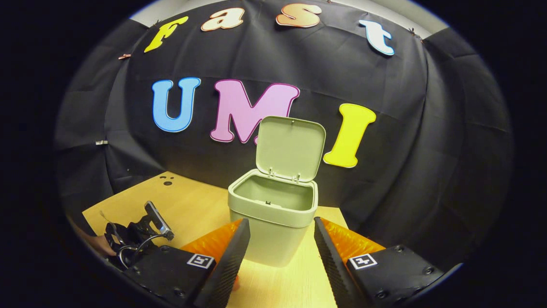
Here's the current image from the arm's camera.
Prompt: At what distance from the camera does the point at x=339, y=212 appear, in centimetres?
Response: Close to 67.8 cm.

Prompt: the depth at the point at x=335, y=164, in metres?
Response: Maybe 0.607 m.

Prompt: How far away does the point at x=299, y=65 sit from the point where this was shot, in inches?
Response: 19.4 in.

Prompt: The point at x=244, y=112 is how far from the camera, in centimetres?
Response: 57.9 cm or so.

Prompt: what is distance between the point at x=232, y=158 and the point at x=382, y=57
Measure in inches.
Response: roughly 33.0 in

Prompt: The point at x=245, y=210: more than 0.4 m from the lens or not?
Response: No

